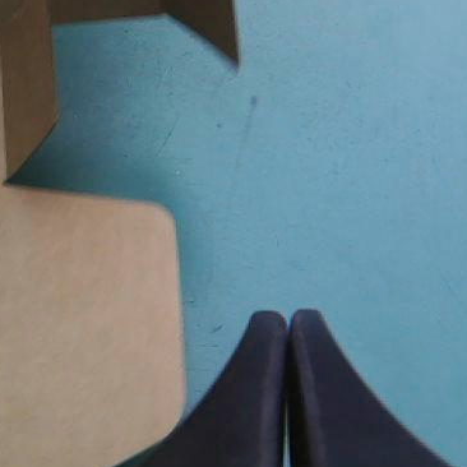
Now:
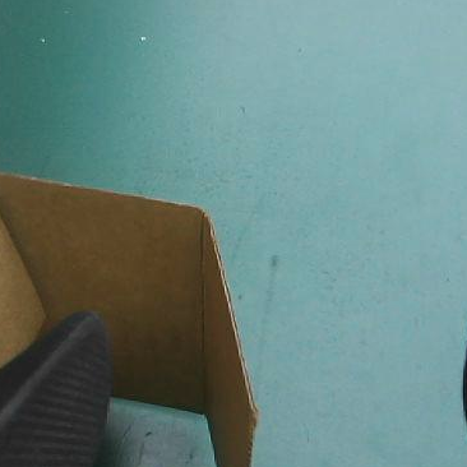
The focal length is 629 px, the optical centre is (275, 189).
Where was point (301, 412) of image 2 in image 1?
[272, 223]
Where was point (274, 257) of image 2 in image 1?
[254, 97]
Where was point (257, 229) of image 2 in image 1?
[238, 72]
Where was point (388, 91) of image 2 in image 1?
out of view
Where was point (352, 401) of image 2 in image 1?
[321, 218]
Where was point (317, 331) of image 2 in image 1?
[291, 159]
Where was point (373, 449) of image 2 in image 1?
[339, 258]
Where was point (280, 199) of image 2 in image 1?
[261, 51]
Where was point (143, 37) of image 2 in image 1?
out of view
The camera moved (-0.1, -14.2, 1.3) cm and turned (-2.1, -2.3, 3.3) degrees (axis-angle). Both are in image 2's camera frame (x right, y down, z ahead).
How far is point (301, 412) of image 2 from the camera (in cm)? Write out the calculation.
Match in image 1: (272, 223)
Lens distortion: small
Without the rotation = (272, 223) rotated by (2.1, 2.3, -3.3) degrees = (299, 199)
Parallax in y = 199 - 412 = -213 px
Pixels from centre = 199 - 189 = 10 px
Depth = (focal length * move down - pixels from centre * move ahead) / parallax = (629 * (-14.2) - 10 * 1.3) / (-213) = (-8931.8 - 13) / (-213) = -8944.8 / (-213) = 42.0 cm
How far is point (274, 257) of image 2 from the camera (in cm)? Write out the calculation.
Match in image 1: (254, 97)
Lens distortion: small
Without the rotation = (254, 97) rotated by (2.1, 2.3, -3.3) degrees = (273, 74)
Parallax in y = 74 - 257 = -183 px
Pixels from centre = 74 - 189 = -115 px
Depth = (focal length * move down - pixels from centre * move ahead) / parallax = (629 * (-14.2) - (-115) * 1.3) / (-183) = (-8931.8 - (-149.5)) / (-183) = -8782.3 / (-183) = 48.0 cm
